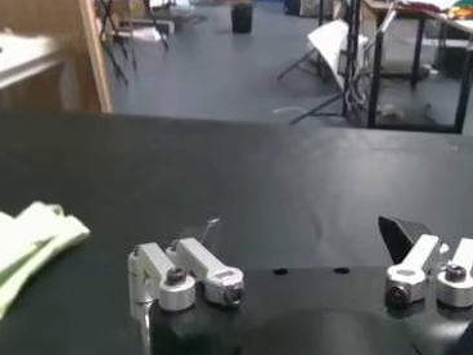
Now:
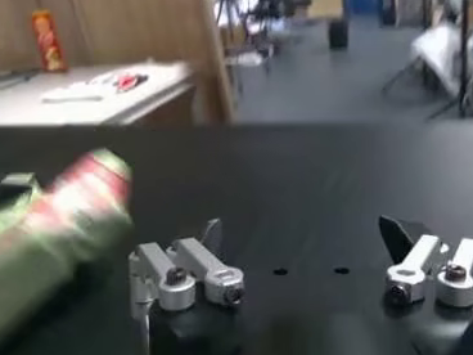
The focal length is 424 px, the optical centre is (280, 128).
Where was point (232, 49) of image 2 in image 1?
[128, 22]
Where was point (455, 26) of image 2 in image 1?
[348, 23]
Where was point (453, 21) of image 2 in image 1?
[347, 18]
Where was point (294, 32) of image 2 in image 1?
[199, 11]
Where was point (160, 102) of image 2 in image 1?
[11, 80]
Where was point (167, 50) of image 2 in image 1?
[36, 20]
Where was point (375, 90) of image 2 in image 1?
[271, 78]
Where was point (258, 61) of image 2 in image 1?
[158, 37]
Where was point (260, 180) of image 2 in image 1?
[81, 178]
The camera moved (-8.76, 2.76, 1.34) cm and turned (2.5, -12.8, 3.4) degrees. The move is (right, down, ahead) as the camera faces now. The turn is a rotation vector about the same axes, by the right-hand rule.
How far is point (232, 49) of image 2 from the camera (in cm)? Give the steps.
Match in image 1: (128, 22)
Lens distortion: small
Without the rotation = (128, 22) rotated by (-2.5, 12.8, -3.4) degrees = (224, 52)
Parallax in x = 224 - 232 = -8 px, too small to triangulate
Depth by eye ≈ 541.8 cm
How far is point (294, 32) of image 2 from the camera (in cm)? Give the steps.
Match in image 1: (199, 11)
Lens distortion: small
Without the rotation = (199, 11) rotated by (-2.5, 12.8, -3.4) degrees = (289, 35)
Parallax in x = 289 - 294 = -5 px, too small to triangulate
Depth by eye ≈ 688.9 cm
